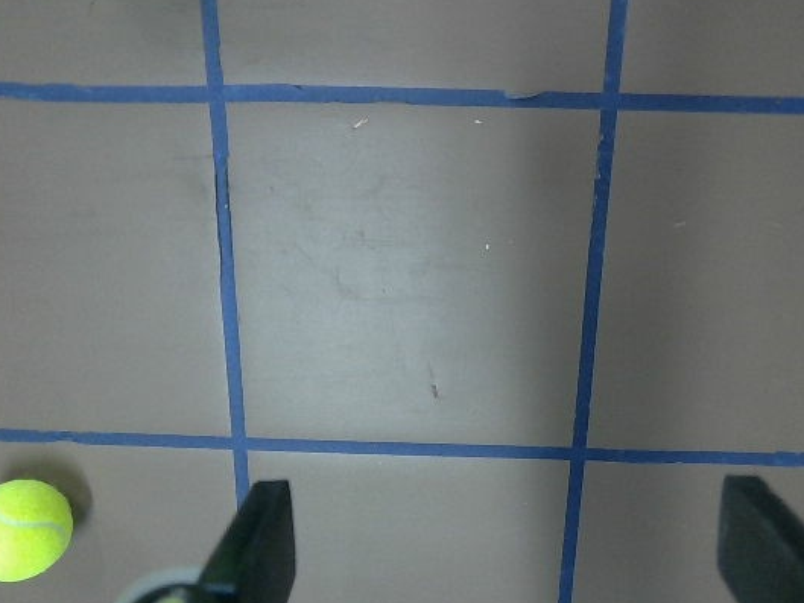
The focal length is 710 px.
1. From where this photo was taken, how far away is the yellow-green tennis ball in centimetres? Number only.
46.5
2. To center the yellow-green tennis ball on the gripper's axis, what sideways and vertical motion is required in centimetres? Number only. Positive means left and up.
(+30.4, -15.9)
